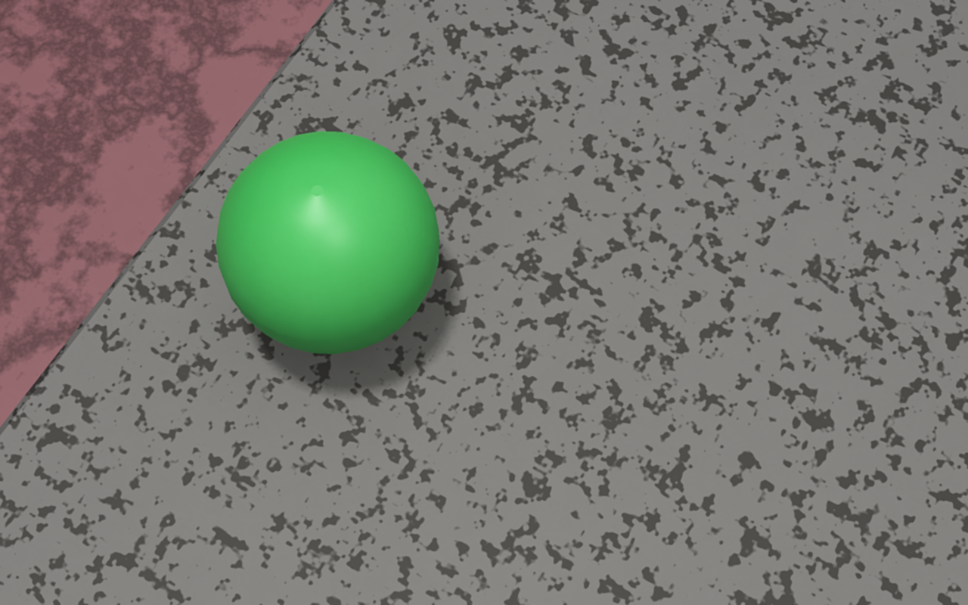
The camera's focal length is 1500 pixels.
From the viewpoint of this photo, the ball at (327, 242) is 25.0cm away.
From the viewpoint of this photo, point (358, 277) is 25.2cm away.
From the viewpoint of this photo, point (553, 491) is 27.1cm away.
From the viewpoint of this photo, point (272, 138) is 30.1cm away.
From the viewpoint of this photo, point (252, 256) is 25.3cm away.
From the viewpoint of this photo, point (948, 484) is 27.2cm away.
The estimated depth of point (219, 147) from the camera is 30.2cm.
